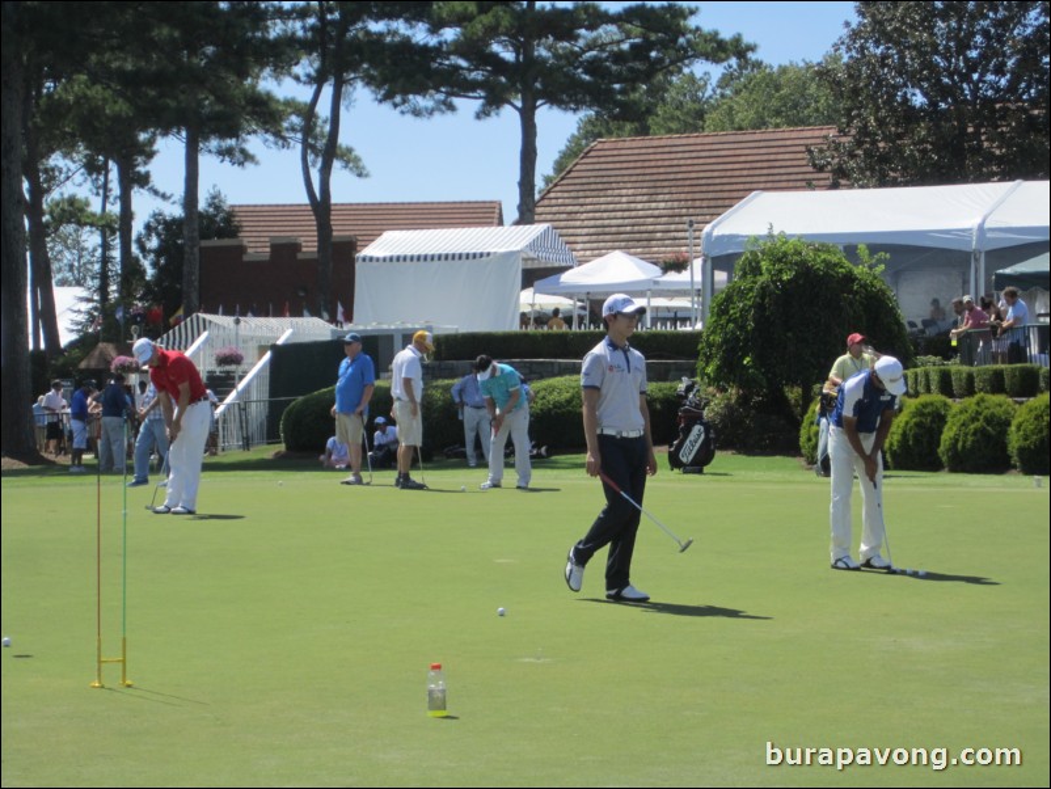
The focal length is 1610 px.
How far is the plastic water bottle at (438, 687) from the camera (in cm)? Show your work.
Edges: (435, 662), (437, 717)
True span: about 25.0 cm
Apparent span = sqrt((437 - 435)^2 + (717 - 662)^2) = 55 px
Depth = focal length * true span / apparent span = 1610 * 25.0 / 55 = 731.8 cm
